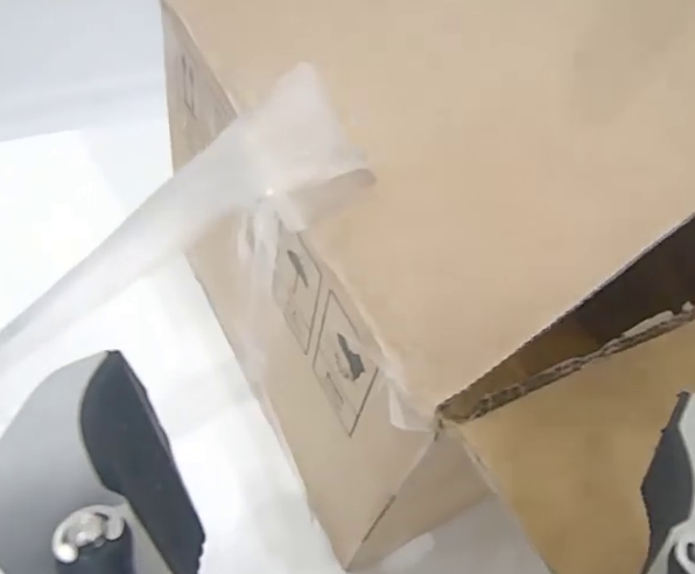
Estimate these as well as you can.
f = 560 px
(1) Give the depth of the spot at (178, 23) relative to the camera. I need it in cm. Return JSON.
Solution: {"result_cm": 25.4}
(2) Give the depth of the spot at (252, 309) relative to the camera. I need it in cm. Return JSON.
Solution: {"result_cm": 26.8}
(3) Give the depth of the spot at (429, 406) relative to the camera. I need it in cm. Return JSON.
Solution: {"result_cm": 15.0}
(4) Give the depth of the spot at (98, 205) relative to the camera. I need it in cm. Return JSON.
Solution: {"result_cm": 39.9}
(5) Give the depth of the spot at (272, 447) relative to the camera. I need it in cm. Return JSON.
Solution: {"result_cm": 30.3}
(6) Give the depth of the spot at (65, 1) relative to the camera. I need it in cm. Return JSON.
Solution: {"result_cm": 172.1}
